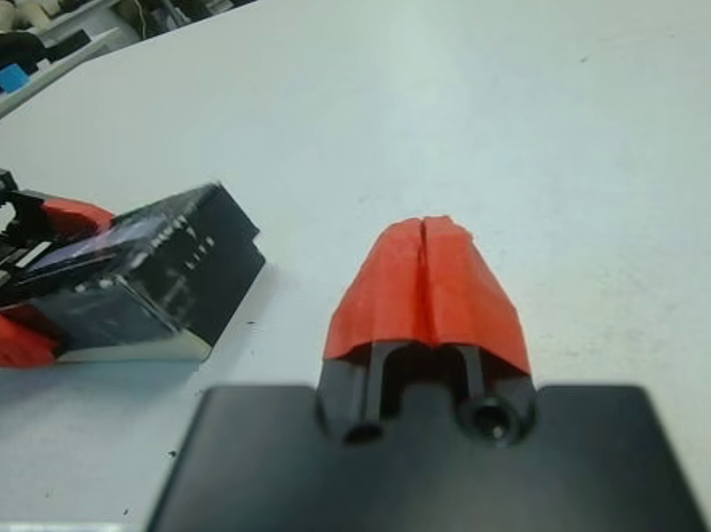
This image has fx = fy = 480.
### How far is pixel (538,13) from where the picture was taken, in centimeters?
27.5 centimeters.

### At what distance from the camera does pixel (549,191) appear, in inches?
6.2 inches.

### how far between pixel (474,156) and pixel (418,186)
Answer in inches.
1.1 inches.

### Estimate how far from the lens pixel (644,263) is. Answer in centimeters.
11.9 centimeters.

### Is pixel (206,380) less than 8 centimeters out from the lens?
No.

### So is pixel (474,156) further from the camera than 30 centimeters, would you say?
No.

